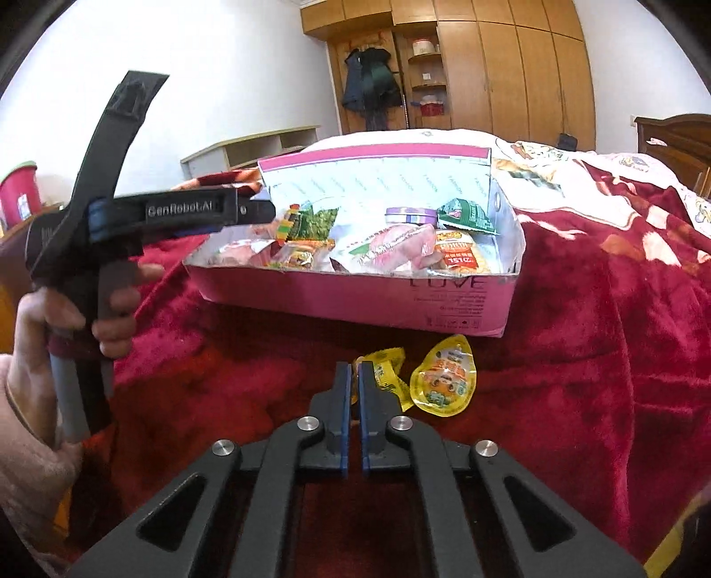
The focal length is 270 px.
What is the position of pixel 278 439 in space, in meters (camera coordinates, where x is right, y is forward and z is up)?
(-0.022, 0.070, -0.041)

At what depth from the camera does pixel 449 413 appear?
0.432 feet

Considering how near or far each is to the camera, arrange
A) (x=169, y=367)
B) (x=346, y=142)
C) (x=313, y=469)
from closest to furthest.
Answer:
1. (x=313, y=469)
2. (x=169, y=367)
3. (x=346, y=142)

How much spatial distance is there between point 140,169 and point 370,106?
8.514ft

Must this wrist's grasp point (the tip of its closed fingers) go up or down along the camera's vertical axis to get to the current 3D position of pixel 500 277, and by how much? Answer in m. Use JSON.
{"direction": "up", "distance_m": 0.048}

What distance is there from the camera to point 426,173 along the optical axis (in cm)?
25.6

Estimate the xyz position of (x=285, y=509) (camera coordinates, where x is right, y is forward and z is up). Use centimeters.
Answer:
(-1.6, 4.5, -4.6)

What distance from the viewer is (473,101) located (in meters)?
1.98

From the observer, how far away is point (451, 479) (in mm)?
54

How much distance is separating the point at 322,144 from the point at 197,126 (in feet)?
3.46

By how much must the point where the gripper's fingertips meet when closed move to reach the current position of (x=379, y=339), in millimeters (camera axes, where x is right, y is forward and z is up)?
(15, 62, 8)

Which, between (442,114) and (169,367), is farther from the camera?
(442,114)

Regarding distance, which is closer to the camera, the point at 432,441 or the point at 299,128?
the point at 432,441

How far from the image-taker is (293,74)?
2.04 m

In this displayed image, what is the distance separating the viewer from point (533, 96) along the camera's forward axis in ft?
5.51

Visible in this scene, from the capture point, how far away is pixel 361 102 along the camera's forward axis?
2.63 meters

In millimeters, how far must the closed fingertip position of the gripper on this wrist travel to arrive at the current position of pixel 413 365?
54

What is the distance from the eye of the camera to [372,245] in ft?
0.61

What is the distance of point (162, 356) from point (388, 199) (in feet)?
0.96

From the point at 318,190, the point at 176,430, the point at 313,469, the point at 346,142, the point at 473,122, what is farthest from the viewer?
the point at 473,122

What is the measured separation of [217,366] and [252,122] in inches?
89.00

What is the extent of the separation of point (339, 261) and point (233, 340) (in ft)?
0.39

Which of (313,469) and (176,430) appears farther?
(176,430)

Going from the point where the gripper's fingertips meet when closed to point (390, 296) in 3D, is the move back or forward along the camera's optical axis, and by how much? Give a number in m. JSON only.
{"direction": "forward", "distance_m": 0.036}

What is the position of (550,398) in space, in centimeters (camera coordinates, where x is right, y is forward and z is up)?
(10.7, 11.6, -5.5)

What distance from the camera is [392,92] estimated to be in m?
2.47

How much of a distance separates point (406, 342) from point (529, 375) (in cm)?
8.6
